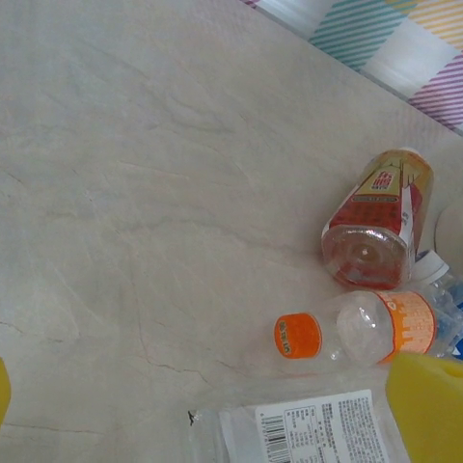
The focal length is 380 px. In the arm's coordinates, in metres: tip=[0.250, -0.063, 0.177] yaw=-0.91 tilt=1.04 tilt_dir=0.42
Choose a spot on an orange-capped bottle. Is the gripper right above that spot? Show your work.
Orange-capped bottle: at (354, 329)
Where the gripper would land: (90, 423)
Offset right in the image ≈ 0.162 m
Offset up in the image ≈ 0.059 m
Image right, in the arm's axes = (cos(yaw), sin(yaw)) = (cos(-0.91), sin(-0.91)) = (0.614, -0.790)
Image up, in the arm's axes = (-sin(yaw), cos(yaw)) = (0.790, 0.614)
Move = offset right · image right + offset up · image up = 0.162 · (0.614, -0.790) + 0.059 · (0.790, 0.614) = (0.146, -0.092) m
Target = tip + move = (0.250, -0.063) + (0.146, -0.092) = (0.396, -0.155) m
Length of the move = √(0.146² + (-0.092)²) = 0.173 m
Lined up (within 0.02 m)? 0.173 ≥ 0.02, so no
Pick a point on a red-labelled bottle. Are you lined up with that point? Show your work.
Red-labelled bottle: at (378, 227)
Where the gripper would land: (90, 423)
Offset right in the image ≈ 0.183 m
Offset up in the image ≈ 0.131 m
Image right, in the arm's axes = (cos(yaw), sin(yaw)) = (cos(-0.91), sin(-0.91)) = (0.614, -0.790)
Image up, in the arm's axes = (-sin(yaw), cos(yaw)) = (0.790, 0.614)
Move = offset right · image right + offset up · image up = 0.183 · (0.614, -0.790) + 0.131 · (0.790, 0.614) = (0.216, -0.064) m
Target = tip + move = (0.250, -0.063) + (0.216, -0.064) = (0.466, -0.127) m
Length of the move = √(0.216² + (-0.064)²) = 0.225 m
Lined up (within 0.02 m)? 0.225 ≥ 0.02, so no
